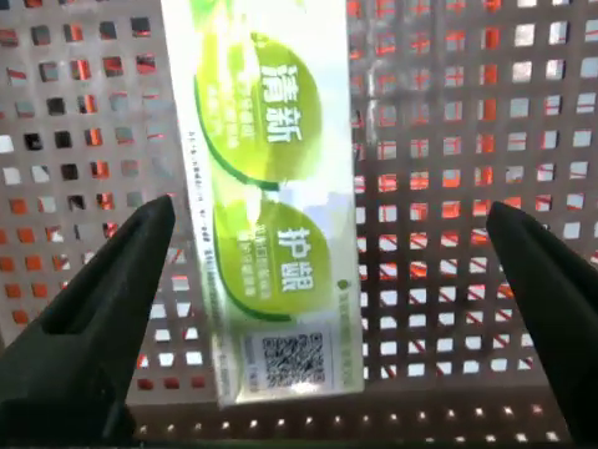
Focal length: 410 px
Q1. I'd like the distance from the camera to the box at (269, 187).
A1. About 88 mm

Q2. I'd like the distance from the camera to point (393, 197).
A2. About 144 mm

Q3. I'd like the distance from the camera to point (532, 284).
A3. About 97 mm

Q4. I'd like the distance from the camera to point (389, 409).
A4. About 160 mm

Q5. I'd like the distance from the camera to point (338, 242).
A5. About 91 mm

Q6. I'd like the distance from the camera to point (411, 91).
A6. About 133 mm

